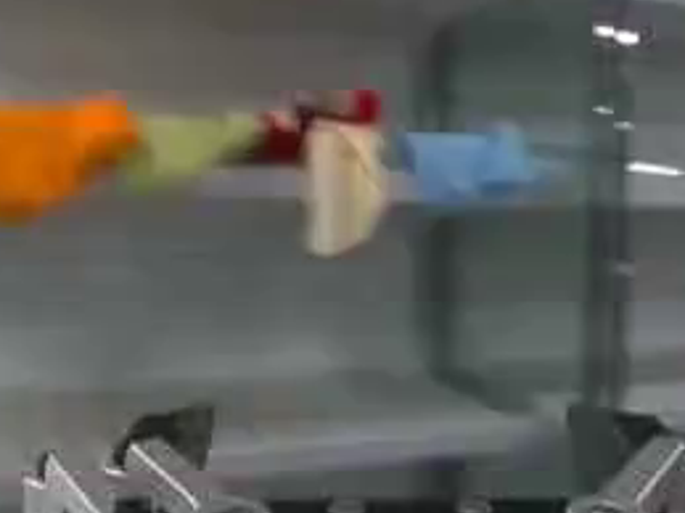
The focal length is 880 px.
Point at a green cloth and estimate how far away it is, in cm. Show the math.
Position in the image: (189, 144)
Endpoints: (135, 152), (246, 149)
Size in pixels = sqrt((246 - 135)^2 + (152 - 149)^2) = 111 px
Actual size: about 13.3 cm
Distance from the camera = focal length * actual size / size in pixels = 880 * 13.3 / 111 = 105.4 cm
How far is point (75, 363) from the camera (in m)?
1.385
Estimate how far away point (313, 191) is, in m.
1.153
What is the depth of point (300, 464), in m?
1.139
